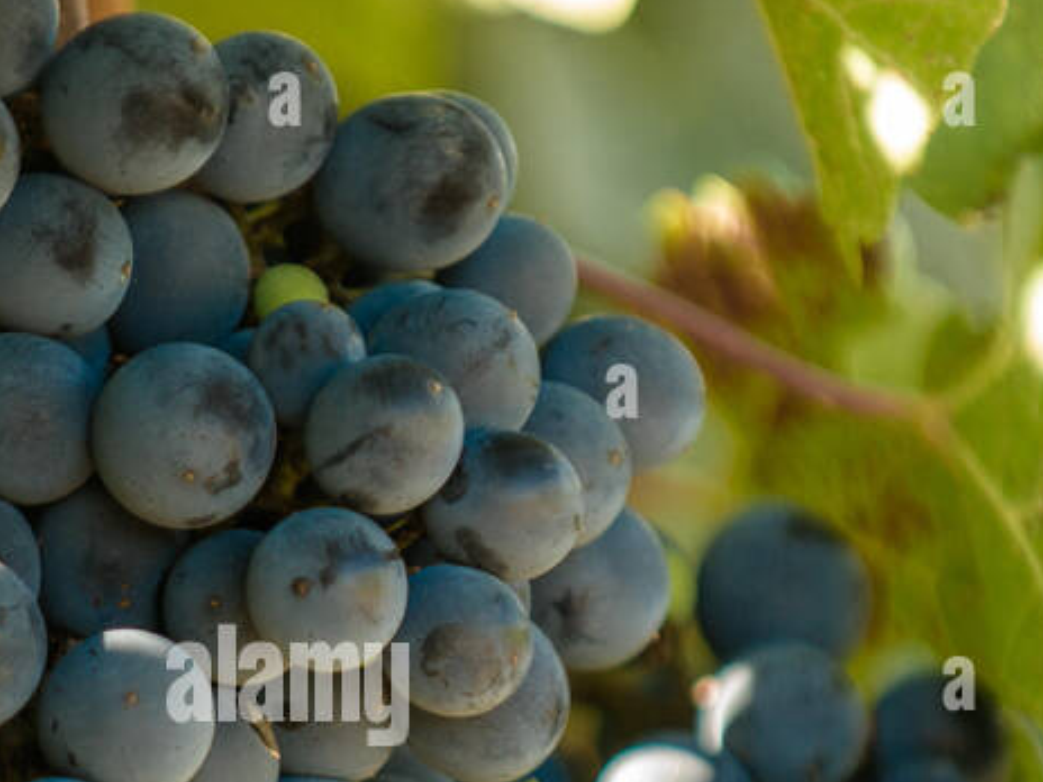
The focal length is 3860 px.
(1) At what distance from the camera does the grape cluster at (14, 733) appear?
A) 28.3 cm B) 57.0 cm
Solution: A
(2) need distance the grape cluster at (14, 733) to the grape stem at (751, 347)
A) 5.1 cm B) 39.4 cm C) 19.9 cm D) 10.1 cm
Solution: D
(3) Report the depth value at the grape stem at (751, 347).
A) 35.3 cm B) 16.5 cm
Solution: A
